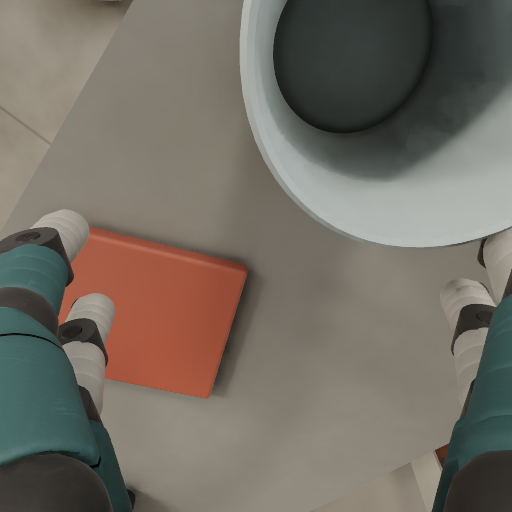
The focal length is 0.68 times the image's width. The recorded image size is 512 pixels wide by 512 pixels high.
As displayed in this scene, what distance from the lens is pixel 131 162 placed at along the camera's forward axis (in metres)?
0.208

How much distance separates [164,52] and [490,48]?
14.2 centimetres

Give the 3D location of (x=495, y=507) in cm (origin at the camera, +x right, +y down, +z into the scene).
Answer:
(2.5, 2.6, 3.7)

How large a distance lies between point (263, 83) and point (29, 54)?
1.122 meters

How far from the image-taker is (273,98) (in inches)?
5.00

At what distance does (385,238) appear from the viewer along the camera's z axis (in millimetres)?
94

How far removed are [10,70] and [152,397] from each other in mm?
1047

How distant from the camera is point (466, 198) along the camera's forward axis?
10.4cm

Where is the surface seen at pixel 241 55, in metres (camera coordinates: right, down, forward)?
(-0.003, -0.041, 0.074)

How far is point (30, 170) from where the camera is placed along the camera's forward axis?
1.083 meters

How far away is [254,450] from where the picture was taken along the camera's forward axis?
0.347 metres

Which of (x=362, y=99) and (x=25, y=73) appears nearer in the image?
(x=362, y=99)

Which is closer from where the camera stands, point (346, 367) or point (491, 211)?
point (491, 211)

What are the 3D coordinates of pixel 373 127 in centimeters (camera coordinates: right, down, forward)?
(6.0, -6.6, 18.4)

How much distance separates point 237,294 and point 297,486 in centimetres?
26.4

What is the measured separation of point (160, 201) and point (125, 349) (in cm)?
12.0

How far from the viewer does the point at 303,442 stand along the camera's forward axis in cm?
33.8

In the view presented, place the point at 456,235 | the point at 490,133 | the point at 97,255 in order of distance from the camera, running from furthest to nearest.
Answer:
the point at 97,255
the point at 490,133
the point at 456,235

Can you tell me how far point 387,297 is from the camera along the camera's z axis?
250mm

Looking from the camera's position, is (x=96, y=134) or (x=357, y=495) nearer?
(x=96, y=134)

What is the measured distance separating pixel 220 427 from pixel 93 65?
975mm

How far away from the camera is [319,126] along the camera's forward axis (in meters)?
0.186

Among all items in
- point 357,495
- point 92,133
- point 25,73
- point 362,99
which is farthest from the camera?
point 357,495
